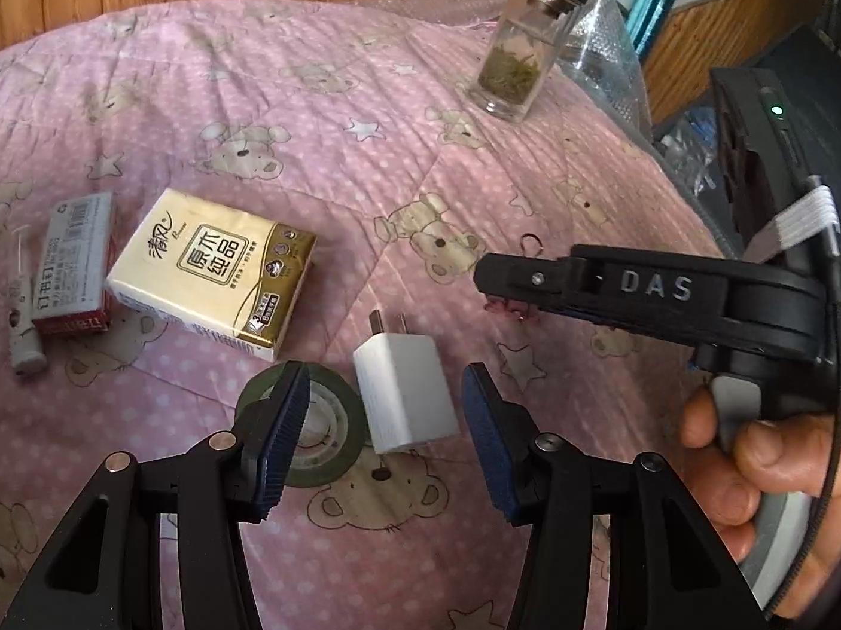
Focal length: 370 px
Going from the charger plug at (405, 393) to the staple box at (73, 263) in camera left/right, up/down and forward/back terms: 5 inches to the left, 2 inches up and 0 inches back.
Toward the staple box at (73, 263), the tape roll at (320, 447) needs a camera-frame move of 4 inches to the left, 3 inches up and 0 inches back.
